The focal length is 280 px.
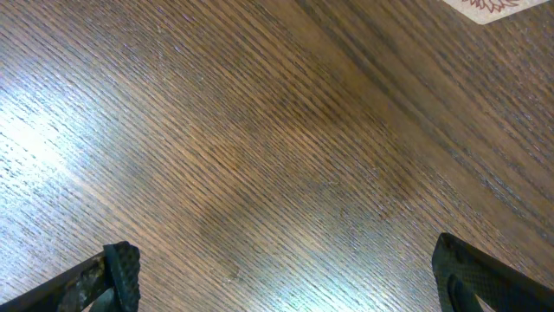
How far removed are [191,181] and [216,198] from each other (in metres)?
0.012

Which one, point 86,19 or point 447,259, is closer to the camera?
point 447,259

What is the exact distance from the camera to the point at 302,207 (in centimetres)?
11.4

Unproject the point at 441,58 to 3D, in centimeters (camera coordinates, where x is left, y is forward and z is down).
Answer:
(-5.9, 10.1, -3.6)

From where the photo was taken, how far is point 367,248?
0.383 feet

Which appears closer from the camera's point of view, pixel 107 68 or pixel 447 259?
pixel 447 259

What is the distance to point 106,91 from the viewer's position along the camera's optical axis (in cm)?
10.8

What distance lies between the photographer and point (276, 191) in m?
0.113

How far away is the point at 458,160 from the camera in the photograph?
0.108m

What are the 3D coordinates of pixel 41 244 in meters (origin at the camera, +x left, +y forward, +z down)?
(0.104, 0.122, 0.039)

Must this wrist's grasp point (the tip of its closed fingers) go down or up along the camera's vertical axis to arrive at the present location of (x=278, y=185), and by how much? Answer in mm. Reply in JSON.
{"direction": "up", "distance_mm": 22}

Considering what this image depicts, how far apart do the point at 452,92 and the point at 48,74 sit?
15.3 cm

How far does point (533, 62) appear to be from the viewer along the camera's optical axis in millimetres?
100

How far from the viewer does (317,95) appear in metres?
0.105

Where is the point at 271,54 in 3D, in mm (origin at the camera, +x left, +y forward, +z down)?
(3, 103, -38)

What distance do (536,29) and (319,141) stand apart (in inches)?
3.34

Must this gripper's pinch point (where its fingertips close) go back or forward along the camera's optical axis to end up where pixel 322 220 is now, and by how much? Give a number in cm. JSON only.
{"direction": "forward", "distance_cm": 2.0}

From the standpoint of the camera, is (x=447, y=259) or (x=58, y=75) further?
(x=58, y=75)

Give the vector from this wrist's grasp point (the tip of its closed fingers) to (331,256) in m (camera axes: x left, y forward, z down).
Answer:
(-0.024, 0.023, 0.008)

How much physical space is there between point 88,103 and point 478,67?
0.148 meters

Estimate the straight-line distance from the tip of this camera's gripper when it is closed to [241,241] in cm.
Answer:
2.7

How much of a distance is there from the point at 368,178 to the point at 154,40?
0.097 metres

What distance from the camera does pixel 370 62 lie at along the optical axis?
0.335 feet

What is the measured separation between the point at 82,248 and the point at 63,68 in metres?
0.075

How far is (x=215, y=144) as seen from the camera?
11.0cm
